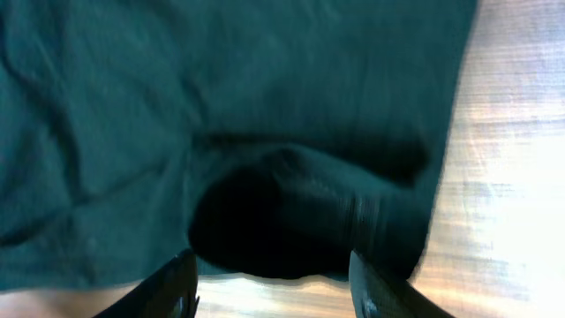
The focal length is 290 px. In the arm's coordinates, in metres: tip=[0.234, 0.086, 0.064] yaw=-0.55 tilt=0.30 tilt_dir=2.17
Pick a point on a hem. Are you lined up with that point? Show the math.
Hem: pixel (309, 164)
Where the gripper would land: (316, 180)
Error right in the picture ≈ -0.004 m
Error up in the picture ≈ 0.010 m
Picture right, in the arm's axes = (cos(yaw), sin(yaw)) = (cos(-0.55), sin(-0.55)) = (0.853, -0.523)
Picture up, in the arm's axes = (-sin(yaw), cos(yaw)) = (0.523, 0.853)
Move = error right * picture right + error up * picture up = -0.004 * (0.853, -0.523) + 0.010 * (0.523, 0.853) = (0.002, 0.011) m
Goal = tip + move = (0.234, 0.086) + (0.002, 0.011) = (0.236, 0.097) m
Length of the move = sqrt(0.002^2 + 0.011^2) = 0.011 m
Lined up (within 0.02 m)? 0.011 < 0.02, so yes
